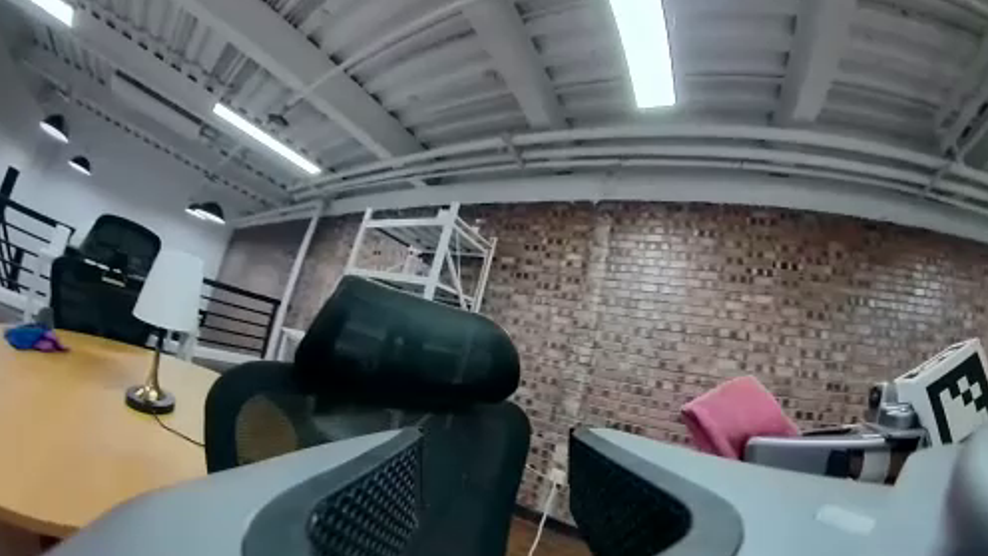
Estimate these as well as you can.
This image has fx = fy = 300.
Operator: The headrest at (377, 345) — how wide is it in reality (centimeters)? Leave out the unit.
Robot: 16.5
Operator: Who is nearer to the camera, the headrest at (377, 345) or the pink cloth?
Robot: pink cloth
